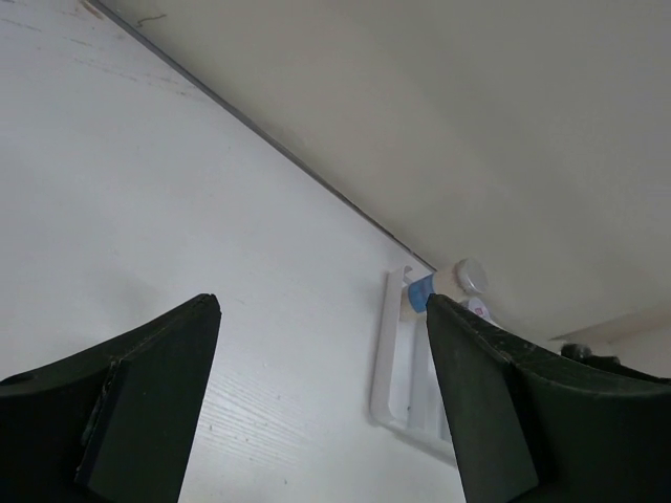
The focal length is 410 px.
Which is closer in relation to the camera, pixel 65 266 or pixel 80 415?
pixel 80 415

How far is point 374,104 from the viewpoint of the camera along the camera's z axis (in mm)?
594

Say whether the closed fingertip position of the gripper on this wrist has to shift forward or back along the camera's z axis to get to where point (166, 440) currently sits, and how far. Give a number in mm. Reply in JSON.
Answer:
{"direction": "back", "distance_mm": 49}

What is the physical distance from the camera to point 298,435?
480 mm

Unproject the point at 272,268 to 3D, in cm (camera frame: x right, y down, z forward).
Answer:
(-8.9, 1.5, 55.2)

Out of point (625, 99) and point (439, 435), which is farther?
point (439, 435)

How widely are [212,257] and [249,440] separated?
214 millimetres

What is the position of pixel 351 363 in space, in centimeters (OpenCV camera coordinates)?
(1.9, 14.9, 57.9)

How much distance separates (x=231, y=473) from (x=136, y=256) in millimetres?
246

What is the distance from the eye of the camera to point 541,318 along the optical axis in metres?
0.93

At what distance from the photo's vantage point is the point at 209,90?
607 mm

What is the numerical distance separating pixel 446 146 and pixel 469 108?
0.07 meters

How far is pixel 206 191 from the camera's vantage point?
0.53m

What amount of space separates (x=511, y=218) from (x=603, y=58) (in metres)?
0.28

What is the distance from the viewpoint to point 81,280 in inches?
15.41

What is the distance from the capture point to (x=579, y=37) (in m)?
0.48

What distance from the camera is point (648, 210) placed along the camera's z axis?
65.7 cm

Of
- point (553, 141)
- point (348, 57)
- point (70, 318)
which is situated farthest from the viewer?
point (553, 141)

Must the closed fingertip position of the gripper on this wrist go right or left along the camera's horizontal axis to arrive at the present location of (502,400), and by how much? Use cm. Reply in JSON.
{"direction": "right", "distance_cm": 4.0}

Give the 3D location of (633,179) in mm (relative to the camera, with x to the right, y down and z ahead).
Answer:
(451, -119, 619)

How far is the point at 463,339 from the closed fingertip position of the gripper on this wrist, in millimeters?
57

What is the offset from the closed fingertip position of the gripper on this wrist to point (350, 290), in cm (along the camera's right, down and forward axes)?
(2.5, 3.5, 48.9)

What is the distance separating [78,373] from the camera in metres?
0.07

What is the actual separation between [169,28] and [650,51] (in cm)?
61.2

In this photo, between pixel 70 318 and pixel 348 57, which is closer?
pixel 70 318

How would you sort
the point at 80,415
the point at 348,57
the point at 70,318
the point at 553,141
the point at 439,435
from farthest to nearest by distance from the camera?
the point at 439,435
the point at 553,141
the point at 348,57
the point at 70,318
the point at 80,415

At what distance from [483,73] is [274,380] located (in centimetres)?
47.4
